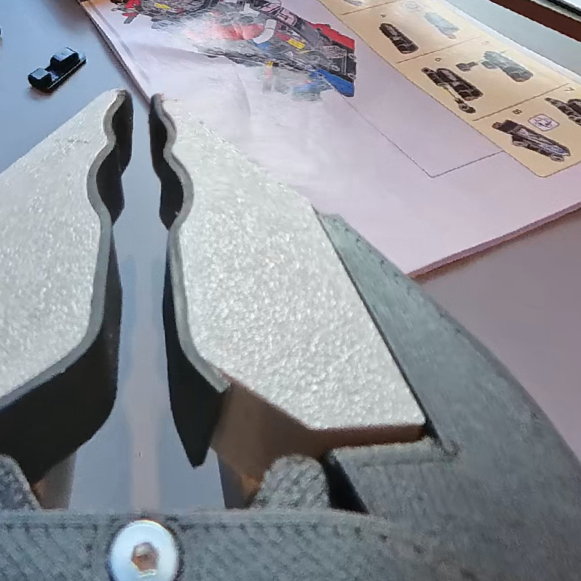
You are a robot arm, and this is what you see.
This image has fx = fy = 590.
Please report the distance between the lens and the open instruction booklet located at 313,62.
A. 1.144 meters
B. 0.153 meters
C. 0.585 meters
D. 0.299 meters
D
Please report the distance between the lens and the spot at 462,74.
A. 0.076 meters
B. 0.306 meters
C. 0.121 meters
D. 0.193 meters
B
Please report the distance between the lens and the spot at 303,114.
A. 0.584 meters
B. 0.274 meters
B
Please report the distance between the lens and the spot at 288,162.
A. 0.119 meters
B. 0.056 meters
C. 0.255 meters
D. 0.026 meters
C
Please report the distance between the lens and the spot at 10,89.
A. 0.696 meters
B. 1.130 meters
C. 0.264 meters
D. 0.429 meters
C
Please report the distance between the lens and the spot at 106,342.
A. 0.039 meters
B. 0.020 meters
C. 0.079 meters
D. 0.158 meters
C
